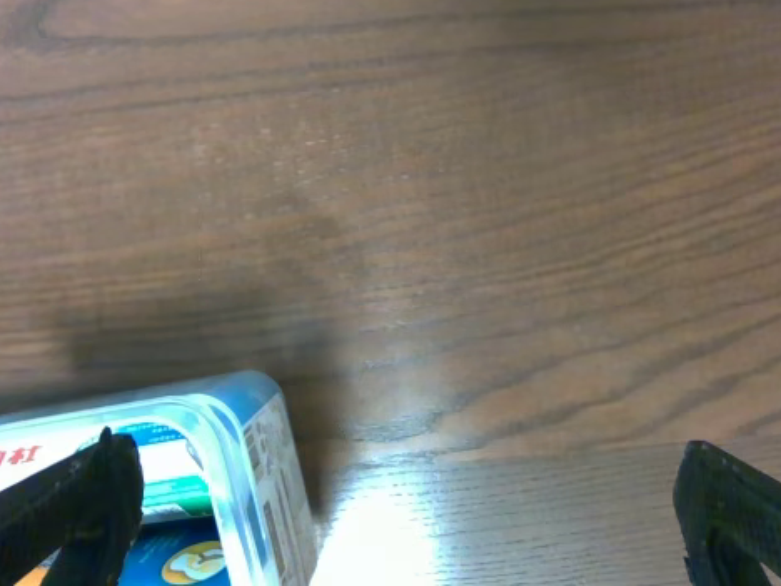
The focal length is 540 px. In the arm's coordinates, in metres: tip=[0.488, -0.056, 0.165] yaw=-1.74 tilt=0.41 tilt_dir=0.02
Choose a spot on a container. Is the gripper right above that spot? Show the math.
Container: at (206, 424)
Spot straight below the gripper: (438, 346)
Error right in the image ≈ -0.076 m
Error up in the image ≈ -0.016 m
Image right, in the arm's axes = (cos(yaw), sin(yaw)) = (cos(-1.74), sin(-1.74)) = (-0.168, -0.986)
Image up, in the arm's axes = (-sin(yaw), cos(yaw)) = (0.986, -0.168)
Move = error right * image right + error up * image up = -0.076 * (-0.168, -0.986) + (-0.016) * (0.986, -0.168) = (-0.003, 0.078) m
Target = tip + move = (0.488, -0.056) + (-0.003, 0.078) = (0.485, 0.022) m
Length of the move = sqrt((-0.003)^2 + 0.078^2) = 0.078 m
Lined up (within 0.02 m)? 0.078 >= 0.02, so no
